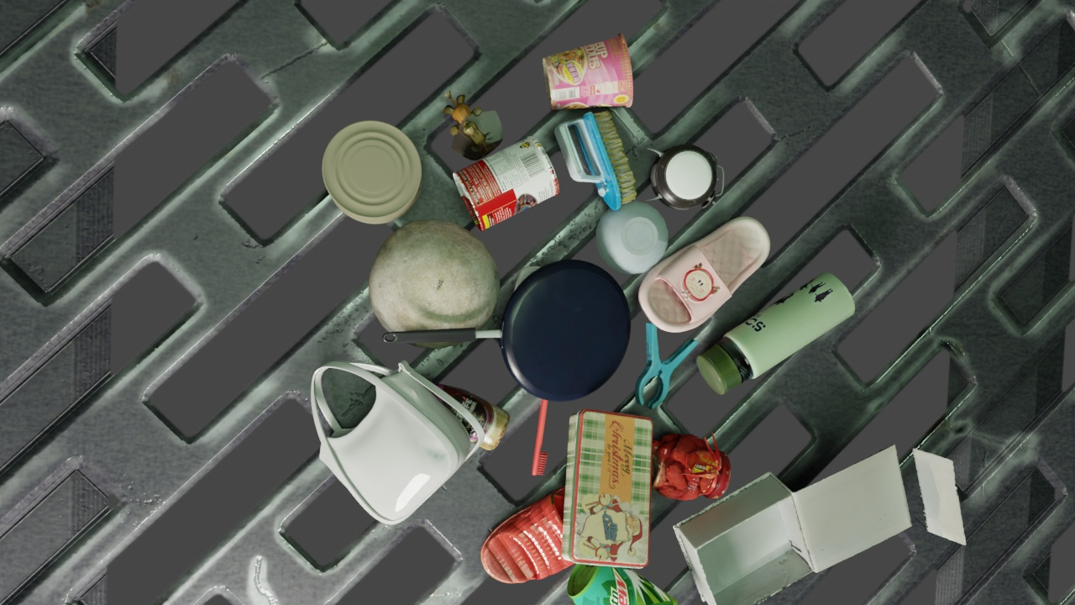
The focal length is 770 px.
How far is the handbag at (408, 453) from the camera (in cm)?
100.6
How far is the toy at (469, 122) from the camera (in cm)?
103.2
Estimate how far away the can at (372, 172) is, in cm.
100.6
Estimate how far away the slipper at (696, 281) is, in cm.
109.6
